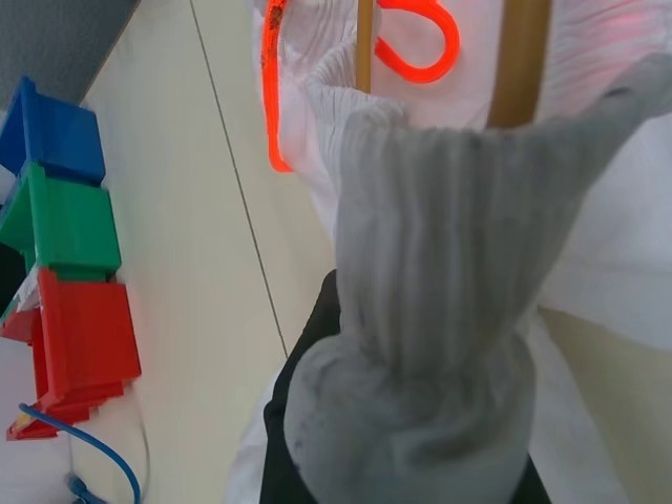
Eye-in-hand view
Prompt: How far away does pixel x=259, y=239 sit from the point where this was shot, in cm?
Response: 28.5

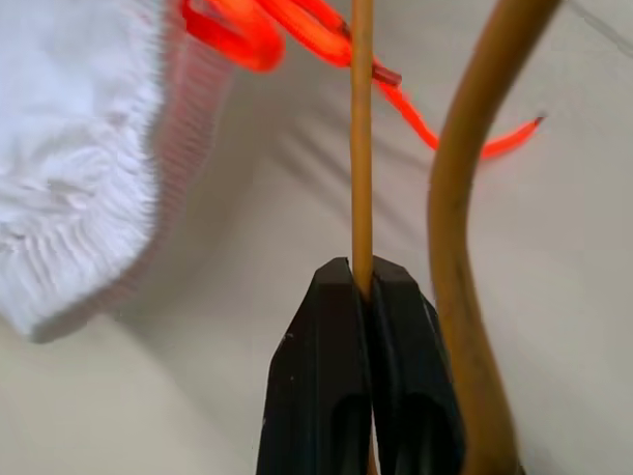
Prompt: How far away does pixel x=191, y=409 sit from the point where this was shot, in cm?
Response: 12.5

